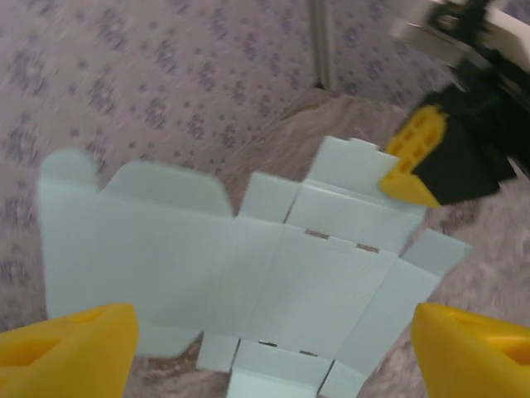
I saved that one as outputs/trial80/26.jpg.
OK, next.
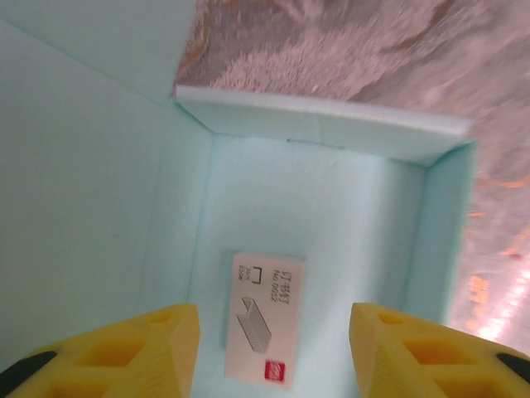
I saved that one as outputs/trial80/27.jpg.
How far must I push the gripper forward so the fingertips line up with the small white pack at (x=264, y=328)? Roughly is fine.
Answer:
3 centimeters.
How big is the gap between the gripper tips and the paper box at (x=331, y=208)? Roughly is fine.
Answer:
7 centimeters.
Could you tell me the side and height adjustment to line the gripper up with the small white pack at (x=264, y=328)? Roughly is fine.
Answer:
Left: 0 centimeters, down: 4 centimeters.
